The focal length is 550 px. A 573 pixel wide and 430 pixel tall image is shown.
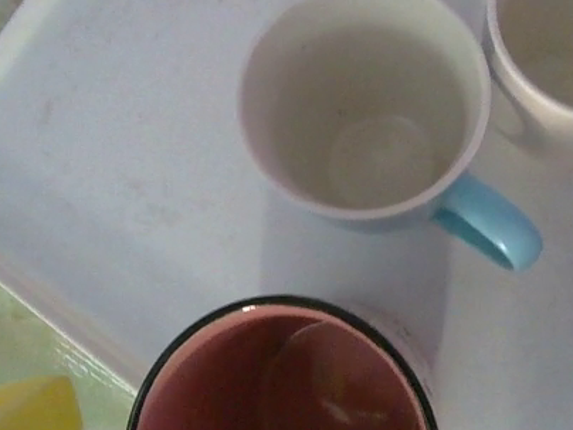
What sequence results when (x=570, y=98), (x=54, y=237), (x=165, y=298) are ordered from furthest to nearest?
1. (x=54, y=237)
2. (x=165, y=298)
3. (x=570, y=98)

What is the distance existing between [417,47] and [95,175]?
194 mm

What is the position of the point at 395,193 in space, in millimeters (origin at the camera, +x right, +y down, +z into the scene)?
(53, -10, 265)

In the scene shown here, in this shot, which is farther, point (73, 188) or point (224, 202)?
point (73, 188)

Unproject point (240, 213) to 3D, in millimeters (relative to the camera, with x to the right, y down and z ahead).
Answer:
(-23, -1, 288)

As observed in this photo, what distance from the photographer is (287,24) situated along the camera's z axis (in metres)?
0.188

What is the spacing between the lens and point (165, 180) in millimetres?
301

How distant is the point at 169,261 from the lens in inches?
11.54

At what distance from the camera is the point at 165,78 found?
311 millimetres

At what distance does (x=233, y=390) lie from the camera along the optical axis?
0.232 metres

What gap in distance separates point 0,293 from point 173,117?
0.439ft

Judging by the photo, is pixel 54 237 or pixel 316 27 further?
pixel 54 237

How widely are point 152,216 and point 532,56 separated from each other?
0.688 ft

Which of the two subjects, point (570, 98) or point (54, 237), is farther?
point (54, 237)

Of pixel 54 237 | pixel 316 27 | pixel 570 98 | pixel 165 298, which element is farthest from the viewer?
pixel 54 237

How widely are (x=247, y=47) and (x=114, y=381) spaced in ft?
0.613

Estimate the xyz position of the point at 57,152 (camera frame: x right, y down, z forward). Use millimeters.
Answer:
(-127, -35, 319)

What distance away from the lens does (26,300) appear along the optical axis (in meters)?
0.299

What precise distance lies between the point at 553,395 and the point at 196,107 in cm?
22.6

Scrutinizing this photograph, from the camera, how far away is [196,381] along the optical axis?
187mm

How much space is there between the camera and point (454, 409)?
0.248 meters

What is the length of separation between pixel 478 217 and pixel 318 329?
0.116 meters

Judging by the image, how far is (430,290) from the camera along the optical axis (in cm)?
25.8
